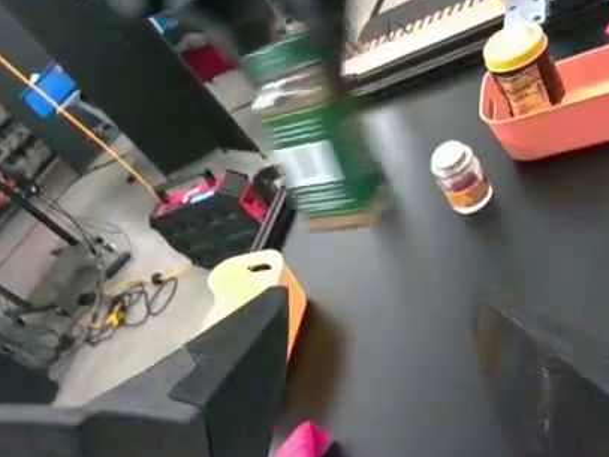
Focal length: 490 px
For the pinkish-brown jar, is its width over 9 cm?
no
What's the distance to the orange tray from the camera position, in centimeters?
approx. 44.9 cm
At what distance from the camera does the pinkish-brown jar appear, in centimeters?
approx. 43.1 cm
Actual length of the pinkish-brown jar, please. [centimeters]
approx. 7.0 cm
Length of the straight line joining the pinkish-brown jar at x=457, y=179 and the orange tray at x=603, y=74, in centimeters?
approx. 17.4 cm
